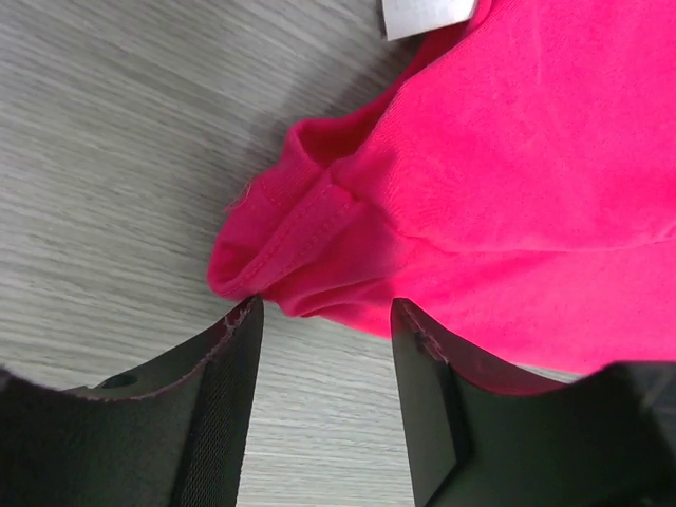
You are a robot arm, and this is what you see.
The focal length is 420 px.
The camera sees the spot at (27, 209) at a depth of 11.8 centimeters.
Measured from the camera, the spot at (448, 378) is 7.7 centimeters away.
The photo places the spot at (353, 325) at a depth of 16.5 centimeters.
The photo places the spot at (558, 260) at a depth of 18.0 centimeters.
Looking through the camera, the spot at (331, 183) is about 12.8 centimeters away.
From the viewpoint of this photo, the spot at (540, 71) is 14.1 centimeters away.
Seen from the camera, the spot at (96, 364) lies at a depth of 13.8 centimeters.
